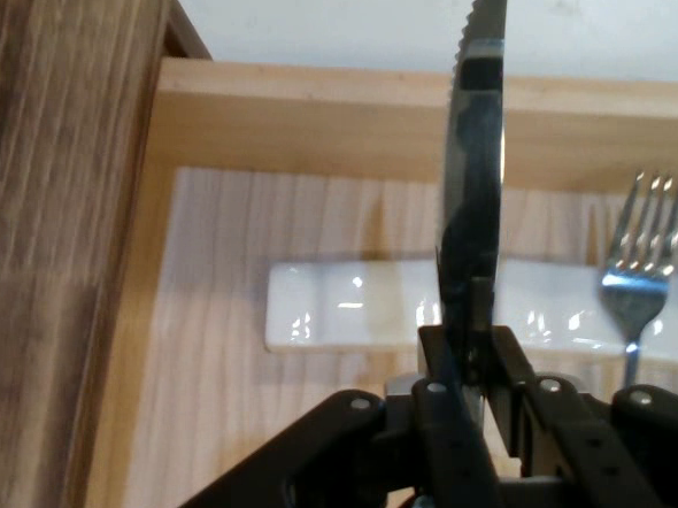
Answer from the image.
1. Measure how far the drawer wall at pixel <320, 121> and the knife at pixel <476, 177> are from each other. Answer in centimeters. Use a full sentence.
The direct distance between the drawer wall at pixel <320, 121> and the knife at pixel <476, 177> works out to 17.9 centimetres.
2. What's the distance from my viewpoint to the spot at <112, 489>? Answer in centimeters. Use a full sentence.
Measured from the camera, the spot at <112, 489> is 36.0 centimetres away.
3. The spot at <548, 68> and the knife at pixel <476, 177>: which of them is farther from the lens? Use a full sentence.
Between the spot at <548, 68> and the knife at pixel <476, 177>, the one lying at greater depth is the spot at <548, 68>.
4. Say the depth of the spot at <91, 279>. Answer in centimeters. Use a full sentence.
The distance from the camera to the spot at <91, 279> is 26.4 centimetres.
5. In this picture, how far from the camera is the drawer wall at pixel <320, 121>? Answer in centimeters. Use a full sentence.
From where the picture was taken, the drawer wall at pixel <320, 121> is about 32.2 centimetres away.
